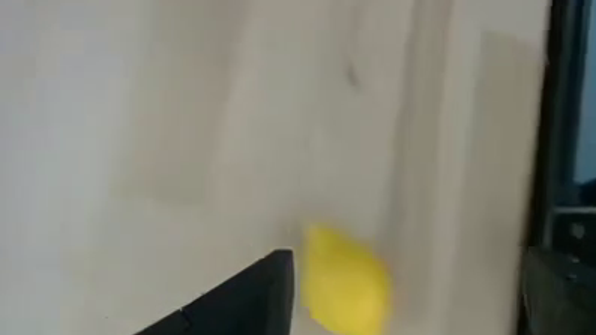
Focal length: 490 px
[request] Tell me the distance from the viewpoint to the spot at (257,332). Answer in inches.
[reply] 3.1
[request] The spot at (72,269) is how far from the camera, in inches?
[reply] 9.7
[request] Give me the range from the camera to the spot at (554,81). Answer in inches.
[reply] 12.2
